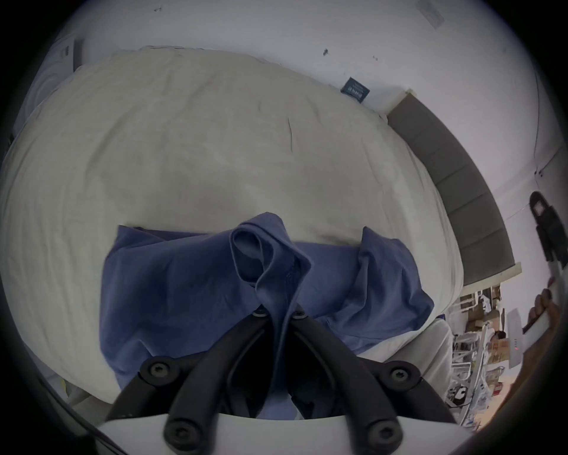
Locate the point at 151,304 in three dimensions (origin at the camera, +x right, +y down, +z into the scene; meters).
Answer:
(-0.114, 0.065, 0.105)

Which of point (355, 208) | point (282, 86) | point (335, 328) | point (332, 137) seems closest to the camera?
point (335, 328)

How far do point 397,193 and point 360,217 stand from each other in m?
0.22

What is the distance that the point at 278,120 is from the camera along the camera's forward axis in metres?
0.28

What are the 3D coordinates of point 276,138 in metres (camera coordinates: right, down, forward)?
(-0.013, -0.152, 0.260)

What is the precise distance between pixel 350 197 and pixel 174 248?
0.28m

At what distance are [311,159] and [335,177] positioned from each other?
0.180ft

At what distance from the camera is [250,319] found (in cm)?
8.3

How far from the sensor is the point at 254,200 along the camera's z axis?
0.20 meters

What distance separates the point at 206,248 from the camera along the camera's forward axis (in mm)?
138

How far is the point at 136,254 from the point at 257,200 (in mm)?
143

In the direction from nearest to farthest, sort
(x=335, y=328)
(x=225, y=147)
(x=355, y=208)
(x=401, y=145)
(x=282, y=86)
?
(x=335, y=328) < (x=225, y=147) < (x=355, y=208) < (x=282, y=86) < (x=401, y=145)

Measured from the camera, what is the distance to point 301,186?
0.790ft

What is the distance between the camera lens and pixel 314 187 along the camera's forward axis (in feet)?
0.83

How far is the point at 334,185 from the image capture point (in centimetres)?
27.8

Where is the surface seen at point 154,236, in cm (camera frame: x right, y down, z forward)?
(-12.1, 0.8, 12.8)

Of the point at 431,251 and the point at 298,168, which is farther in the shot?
the point at 431,251

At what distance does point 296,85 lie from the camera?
44.4 centimetres

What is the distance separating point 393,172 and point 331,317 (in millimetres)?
478

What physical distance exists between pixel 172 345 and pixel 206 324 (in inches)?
1.55

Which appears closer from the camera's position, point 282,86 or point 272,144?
point 272,144

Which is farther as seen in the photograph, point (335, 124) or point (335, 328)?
point (335, 124)

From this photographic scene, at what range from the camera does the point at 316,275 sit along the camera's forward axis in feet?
0.59
